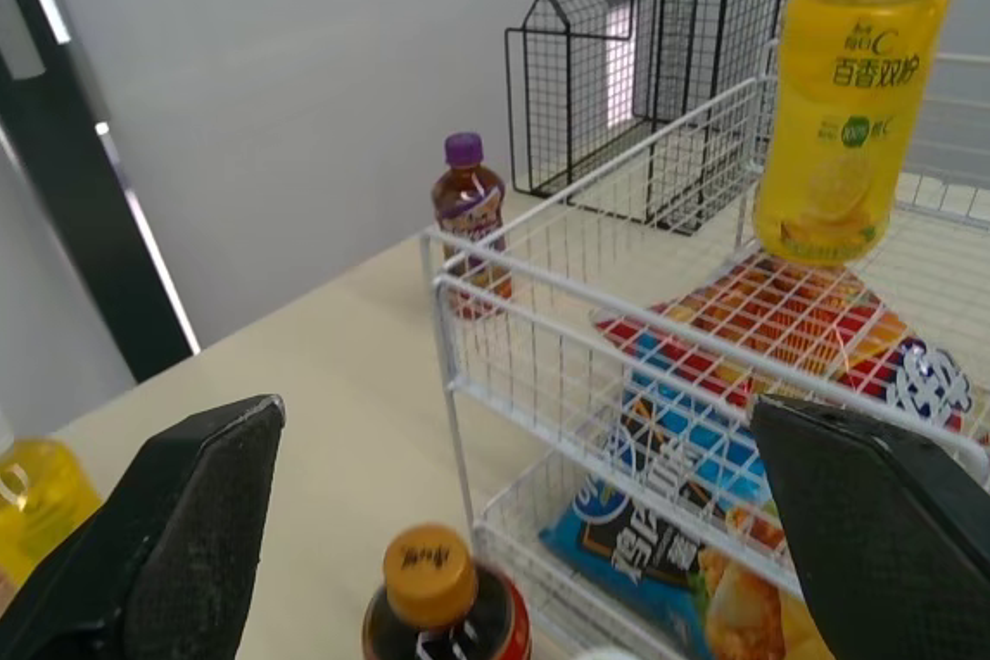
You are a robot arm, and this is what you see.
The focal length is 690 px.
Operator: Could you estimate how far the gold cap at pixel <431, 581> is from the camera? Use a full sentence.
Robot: The range from the camera to the gold cap at pixel <431, 581> is 8.7 in.
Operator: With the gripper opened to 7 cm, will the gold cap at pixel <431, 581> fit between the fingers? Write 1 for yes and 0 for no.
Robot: 1
